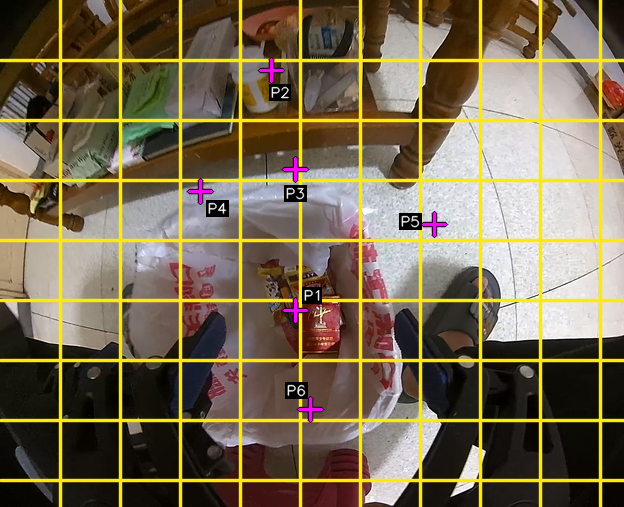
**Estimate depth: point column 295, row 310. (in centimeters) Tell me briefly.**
37.0 cm, roughly.

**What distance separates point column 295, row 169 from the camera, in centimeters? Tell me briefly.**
Depth: 44.7 cm.

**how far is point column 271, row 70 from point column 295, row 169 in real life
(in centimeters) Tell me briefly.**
Straight line: 23.3 cm.

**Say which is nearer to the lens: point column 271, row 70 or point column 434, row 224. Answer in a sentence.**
It's point column 271, row 70.

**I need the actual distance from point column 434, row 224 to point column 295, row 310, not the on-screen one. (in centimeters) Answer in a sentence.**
That's roughly 29.3 cm.

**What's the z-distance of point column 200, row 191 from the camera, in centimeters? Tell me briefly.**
45.9 cm, roughly.

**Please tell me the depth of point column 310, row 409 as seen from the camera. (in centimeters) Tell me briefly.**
19.7 cm from the camera.

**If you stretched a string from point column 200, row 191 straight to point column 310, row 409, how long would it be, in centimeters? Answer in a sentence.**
The distance is about 45.0 cm.

